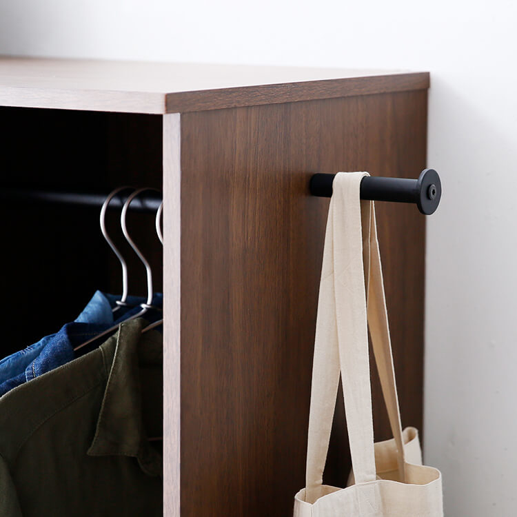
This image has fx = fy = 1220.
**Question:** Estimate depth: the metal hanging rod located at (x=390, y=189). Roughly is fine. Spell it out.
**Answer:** One hundred five centimetres.

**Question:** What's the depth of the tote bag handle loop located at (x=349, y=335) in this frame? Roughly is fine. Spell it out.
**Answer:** One hundred five centimetres.

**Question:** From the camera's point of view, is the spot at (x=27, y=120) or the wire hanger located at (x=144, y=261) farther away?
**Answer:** The spot at (x=27, y=120).

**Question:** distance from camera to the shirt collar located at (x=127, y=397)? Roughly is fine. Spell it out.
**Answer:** One hundred eleven centimetres.

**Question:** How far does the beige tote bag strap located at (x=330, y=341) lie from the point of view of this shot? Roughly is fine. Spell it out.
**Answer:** One hundred six centimetres.

